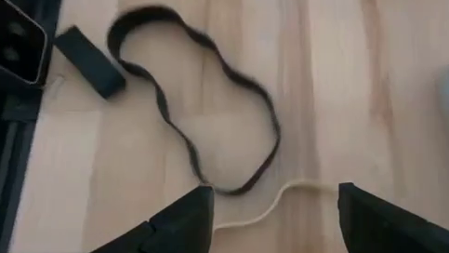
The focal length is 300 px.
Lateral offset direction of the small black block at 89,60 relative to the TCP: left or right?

left

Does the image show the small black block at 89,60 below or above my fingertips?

above

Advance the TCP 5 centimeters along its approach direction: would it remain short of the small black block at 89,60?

yes

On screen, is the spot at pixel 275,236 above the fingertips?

no

